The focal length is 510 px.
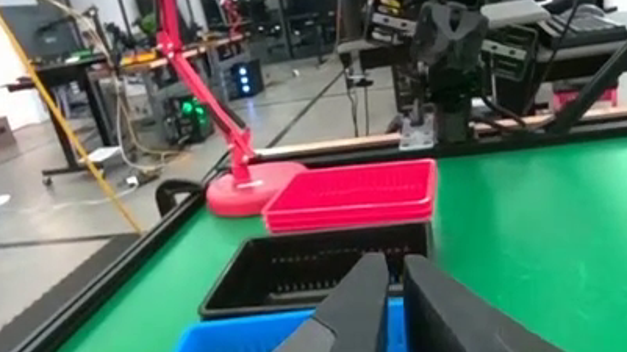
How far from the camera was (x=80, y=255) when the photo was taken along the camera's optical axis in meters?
2.78

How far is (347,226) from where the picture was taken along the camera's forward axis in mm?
443

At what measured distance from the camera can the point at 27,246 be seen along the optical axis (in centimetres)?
307.7

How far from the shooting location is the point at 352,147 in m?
0.82

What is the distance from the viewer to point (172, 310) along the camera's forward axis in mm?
474

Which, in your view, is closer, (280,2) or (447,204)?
(447,204)

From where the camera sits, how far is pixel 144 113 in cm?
459.8

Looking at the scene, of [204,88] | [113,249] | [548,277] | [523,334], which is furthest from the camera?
[113,249]

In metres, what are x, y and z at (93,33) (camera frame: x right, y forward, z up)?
(-1.600, 3.824, 1.034)

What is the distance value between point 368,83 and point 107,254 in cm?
205.8

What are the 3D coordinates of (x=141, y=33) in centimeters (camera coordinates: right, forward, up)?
(-145.7, 445.2, 120.8)

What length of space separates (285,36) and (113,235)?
2.49 m

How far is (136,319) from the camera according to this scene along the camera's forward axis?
0.47m

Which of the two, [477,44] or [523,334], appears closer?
[523,334]

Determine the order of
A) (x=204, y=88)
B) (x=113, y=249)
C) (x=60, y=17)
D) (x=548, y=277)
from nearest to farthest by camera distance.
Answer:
(x=548, y=277) < (x=204, y=88) < (x=113, y=249) < (x=60, y=17)

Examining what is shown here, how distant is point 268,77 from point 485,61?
4.53 m

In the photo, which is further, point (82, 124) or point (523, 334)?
point (82, 124)

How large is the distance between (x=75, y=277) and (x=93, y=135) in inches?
98.72

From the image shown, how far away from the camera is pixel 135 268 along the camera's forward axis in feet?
1.87

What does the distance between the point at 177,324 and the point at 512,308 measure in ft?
0.93

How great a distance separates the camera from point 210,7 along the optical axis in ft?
15.51

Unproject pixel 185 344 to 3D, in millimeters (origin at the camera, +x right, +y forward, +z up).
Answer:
(-75, 297, -99)

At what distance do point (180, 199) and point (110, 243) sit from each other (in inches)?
92.28
